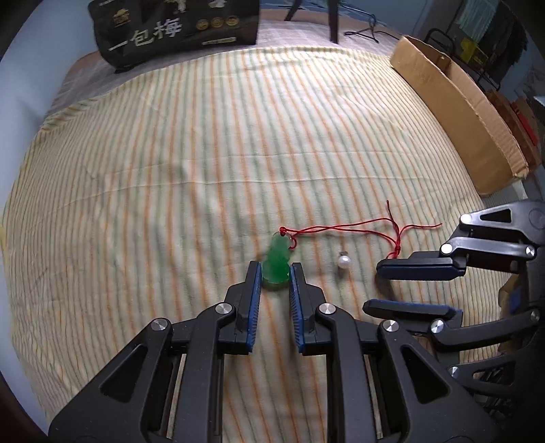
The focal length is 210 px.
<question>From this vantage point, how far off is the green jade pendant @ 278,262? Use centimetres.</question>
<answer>12.2 centimetres.</answer>
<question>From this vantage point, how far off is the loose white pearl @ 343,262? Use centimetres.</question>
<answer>12.7 centimetres.</answer>
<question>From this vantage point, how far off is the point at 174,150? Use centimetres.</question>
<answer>14.5 centimetres.</answer>
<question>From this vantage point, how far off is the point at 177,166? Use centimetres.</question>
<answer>14.1 centimetres.</answer>
